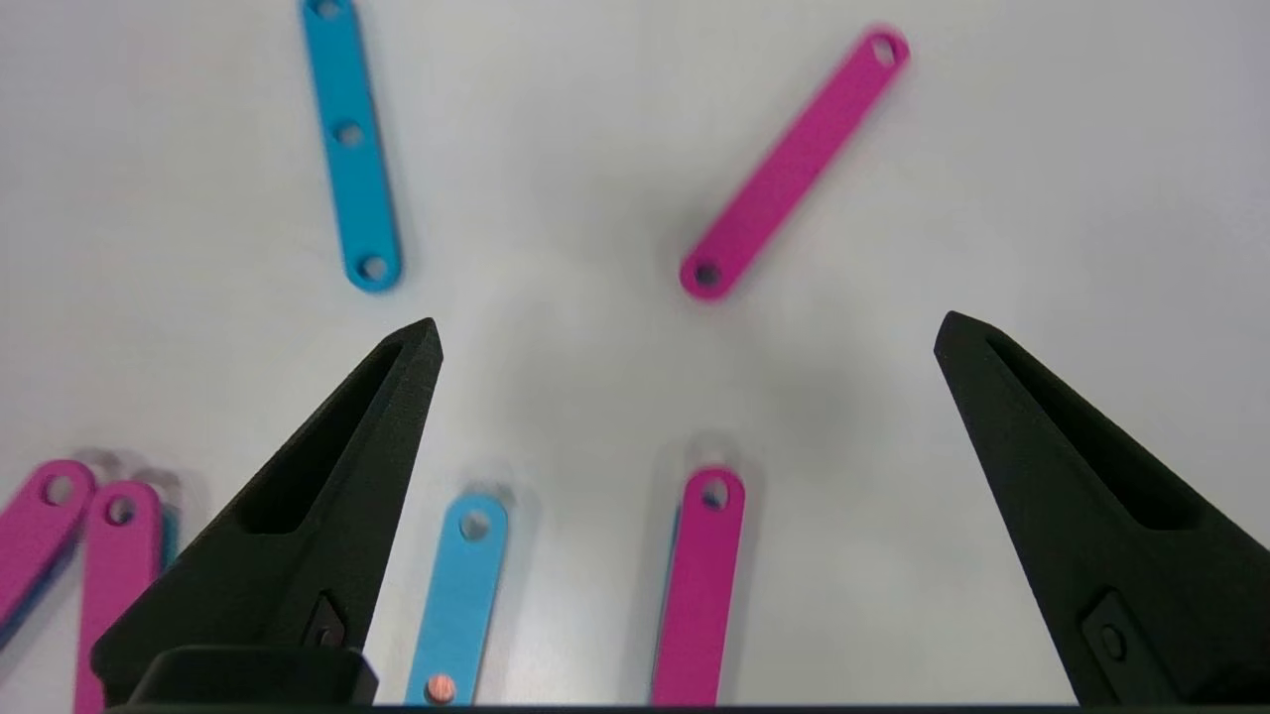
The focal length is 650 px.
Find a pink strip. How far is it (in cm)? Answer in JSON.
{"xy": [700, 585], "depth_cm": 20.3}
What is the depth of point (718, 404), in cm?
22.7
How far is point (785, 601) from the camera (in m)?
0.218
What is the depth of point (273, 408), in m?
0.217
